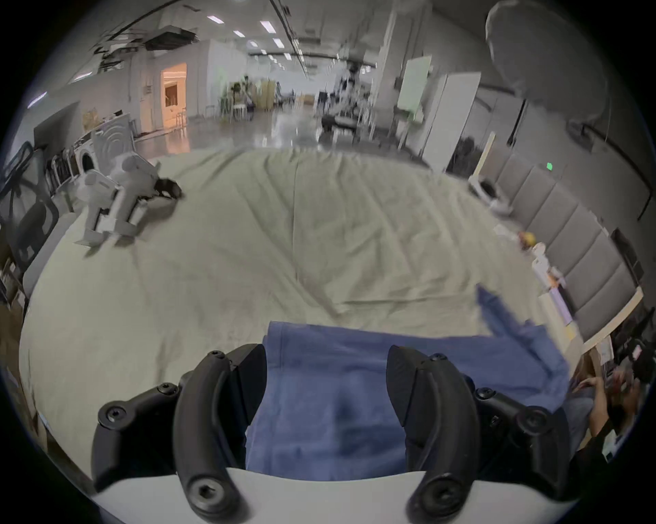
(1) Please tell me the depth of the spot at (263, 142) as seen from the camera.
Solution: about 2585 millimetres
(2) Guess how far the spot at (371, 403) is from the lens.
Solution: about 170 millimetres
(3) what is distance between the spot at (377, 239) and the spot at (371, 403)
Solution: about 287 millimetres
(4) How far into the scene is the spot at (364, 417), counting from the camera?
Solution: about 158 millimetres
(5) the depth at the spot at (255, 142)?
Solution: about 2566 millimetres
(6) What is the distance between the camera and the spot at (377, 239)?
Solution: about 371 millimetres
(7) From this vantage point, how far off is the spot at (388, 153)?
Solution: about 2878 millimetres
